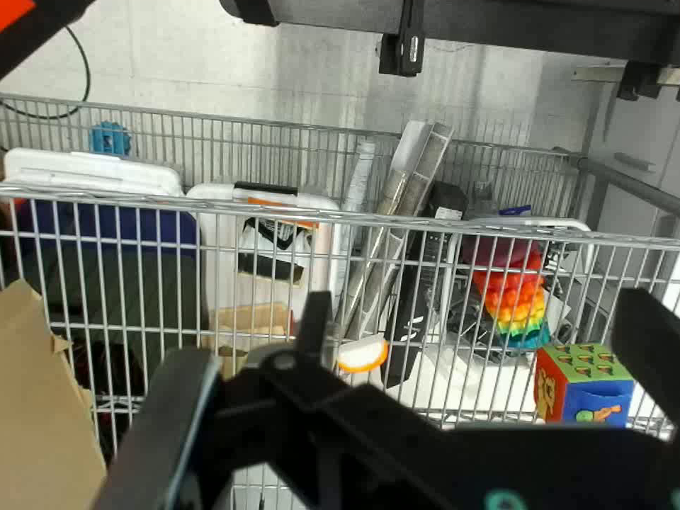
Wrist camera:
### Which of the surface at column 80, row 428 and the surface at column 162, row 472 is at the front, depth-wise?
surface at column 162, row 472

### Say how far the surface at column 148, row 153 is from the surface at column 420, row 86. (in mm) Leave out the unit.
649

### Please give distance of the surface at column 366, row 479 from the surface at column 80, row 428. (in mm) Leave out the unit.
623

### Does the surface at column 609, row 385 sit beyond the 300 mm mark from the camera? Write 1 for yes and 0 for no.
1

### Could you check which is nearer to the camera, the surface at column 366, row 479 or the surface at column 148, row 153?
surface at column 366, row 479

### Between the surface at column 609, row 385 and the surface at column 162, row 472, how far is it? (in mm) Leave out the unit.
584

